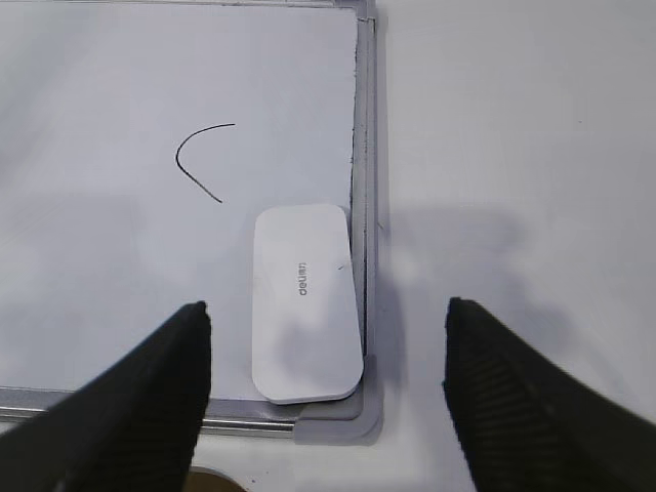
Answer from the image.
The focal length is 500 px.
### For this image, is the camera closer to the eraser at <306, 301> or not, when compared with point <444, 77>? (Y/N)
Y

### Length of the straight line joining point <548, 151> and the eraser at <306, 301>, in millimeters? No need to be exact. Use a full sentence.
The estimated distance from the eraser at <306, 301> to point <548, 151> is 258 mm.

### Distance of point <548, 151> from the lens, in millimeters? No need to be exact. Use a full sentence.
From where the picture was taken, point <548, 151> is about 426 mm away.

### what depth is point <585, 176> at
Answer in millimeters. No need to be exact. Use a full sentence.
From where the picture was taken, point <585, 176> is about 410 mm away.

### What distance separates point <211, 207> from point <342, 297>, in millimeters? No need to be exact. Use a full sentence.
The actual distance between point <211, 207> and point <342, 297> is close to 141 mm.

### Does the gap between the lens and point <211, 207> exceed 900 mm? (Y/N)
N

